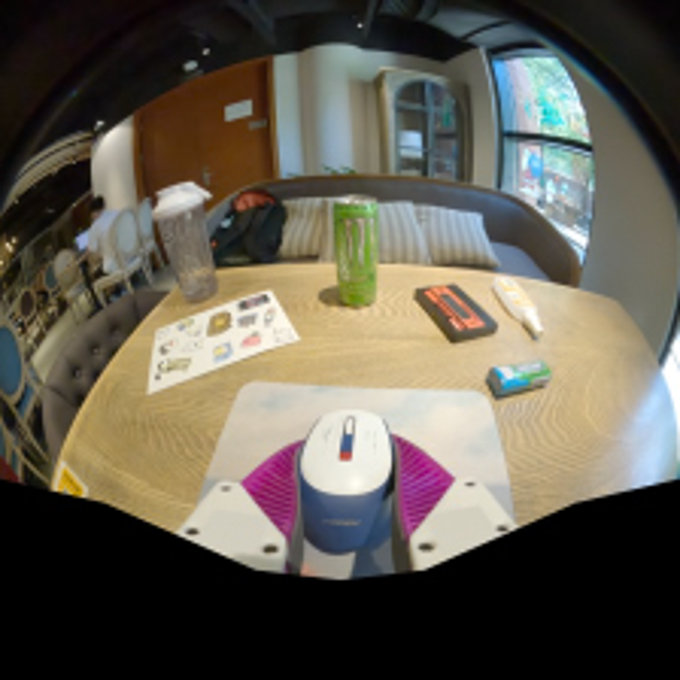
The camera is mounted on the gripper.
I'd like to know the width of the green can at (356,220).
around 5cm

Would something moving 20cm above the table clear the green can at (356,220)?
yes

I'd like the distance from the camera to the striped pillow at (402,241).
around 105cm

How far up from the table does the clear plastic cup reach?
around 20cm

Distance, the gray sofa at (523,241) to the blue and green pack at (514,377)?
around 130cm

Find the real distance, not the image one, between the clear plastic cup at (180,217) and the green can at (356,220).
around 28cm

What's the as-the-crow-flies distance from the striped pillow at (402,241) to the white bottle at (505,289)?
around 74cm

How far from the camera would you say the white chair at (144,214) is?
around 221cm

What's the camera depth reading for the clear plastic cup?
around 33cm

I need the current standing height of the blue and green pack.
around 2cm

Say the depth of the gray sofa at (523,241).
around 110cm

